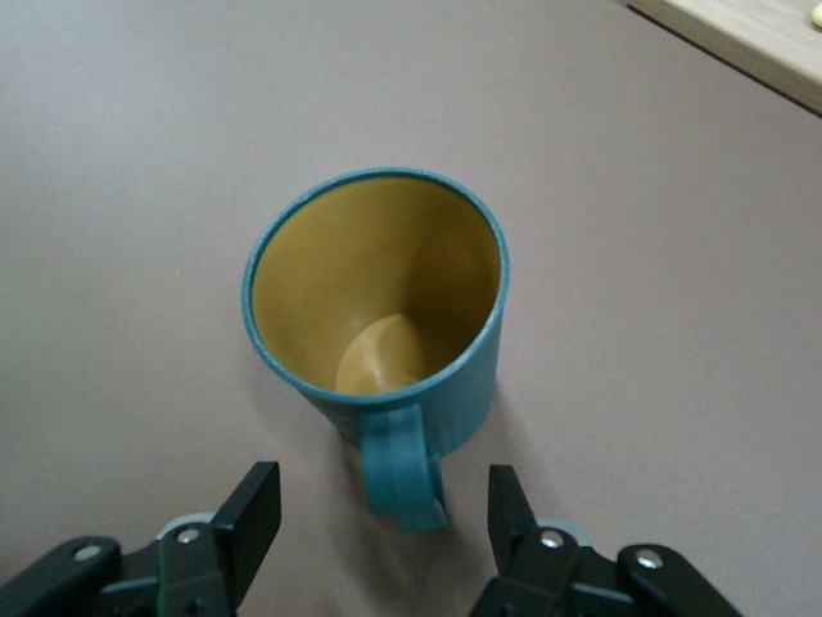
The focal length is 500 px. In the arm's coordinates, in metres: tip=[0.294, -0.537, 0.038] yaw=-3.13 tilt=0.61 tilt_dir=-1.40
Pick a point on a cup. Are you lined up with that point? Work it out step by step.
Cup: pixel (374, 310)
Going straight down, the gripper lands at: (383, 502)
Error right in the image ≈ -0.012 m
Error up in the image ≈ 0.091 m
Image right, in the arm's axes = (cos(yaw), sin(yaw)) = (cos(-3.13), sin(-3.13)) = (-1.000, -0.012)
Image up, in the arm's axes = (-sin(yaw), cos(yaw)) = (0.012, -1.000)
Move = error right × image right + error up × image up = -0.012 × (-1.000, -0.012) + 0.091 × (0.012, -1.000) = (0.013, -0.091) m
Target = tip + move = (0.294, -0.537) + (0.013, -0.091) = (0.307, -0.628) m
Length of the move = √(0.013² + (-0.091)²) = 0.092 m
Lined up (within 0.02 m)? 0.092 ≥ 0.02, so no
